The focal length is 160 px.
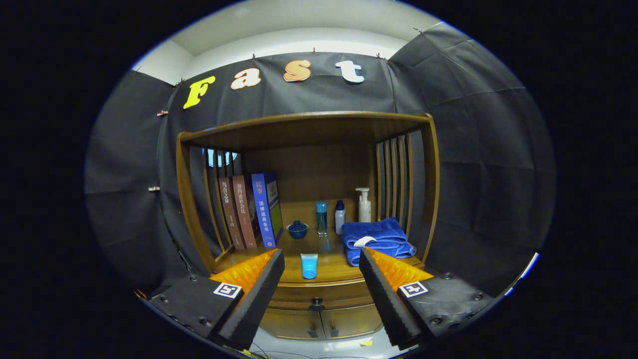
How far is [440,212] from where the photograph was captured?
0.744 meters

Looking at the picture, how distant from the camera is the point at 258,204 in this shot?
447 mm

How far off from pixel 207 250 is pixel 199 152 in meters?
0.895

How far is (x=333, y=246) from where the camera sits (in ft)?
1.557

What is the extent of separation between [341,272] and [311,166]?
43.2 centimetres

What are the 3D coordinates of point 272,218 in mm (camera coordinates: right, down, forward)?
(-160, 115, 486)

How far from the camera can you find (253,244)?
1.515 feet

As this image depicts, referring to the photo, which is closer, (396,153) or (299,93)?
(396,153)

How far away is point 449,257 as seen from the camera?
0.625 metres

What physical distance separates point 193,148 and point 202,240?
93.0cm

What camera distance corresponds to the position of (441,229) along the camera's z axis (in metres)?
0.725

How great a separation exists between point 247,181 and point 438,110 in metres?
1.022

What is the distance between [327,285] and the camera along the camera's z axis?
29.0 cm

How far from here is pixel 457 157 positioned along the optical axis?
0.608m

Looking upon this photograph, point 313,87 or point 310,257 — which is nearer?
point 310,257

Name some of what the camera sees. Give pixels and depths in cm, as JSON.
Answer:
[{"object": "countertop", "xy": [329, 269], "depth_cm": 34.9}, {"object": "towel", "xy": [380, 238], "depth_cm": 37.6}, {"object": "blue tube", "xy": [309, 266], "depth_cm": 35.1}, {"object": "drawer", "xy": [317, 292], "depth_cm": 29.3}]

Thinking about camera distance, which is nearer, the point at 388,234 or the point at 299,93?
the point at 388,234

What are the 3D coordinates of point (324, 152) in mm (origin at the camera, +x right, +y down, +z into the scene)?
(5, -146, 609)
